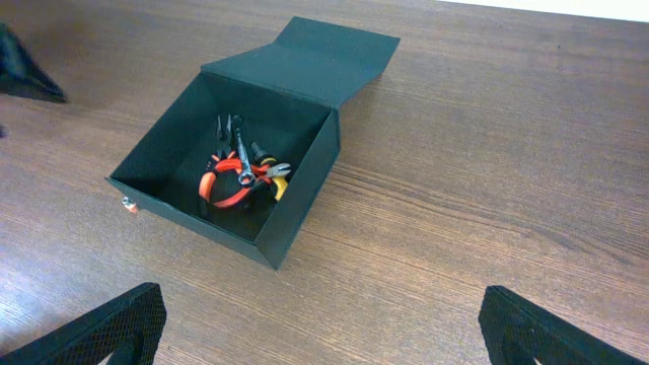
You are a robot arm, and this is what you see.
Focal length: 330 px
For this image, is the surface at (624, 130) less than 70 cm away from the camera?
yes

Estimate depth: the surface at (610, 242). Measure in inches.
13.9

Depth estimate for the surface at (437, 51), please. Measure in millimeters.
525

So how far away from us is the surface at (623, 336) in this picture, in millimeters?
309

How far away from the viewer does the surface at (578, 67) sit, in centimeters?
48.0

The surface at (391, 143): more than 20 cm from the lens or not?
yes

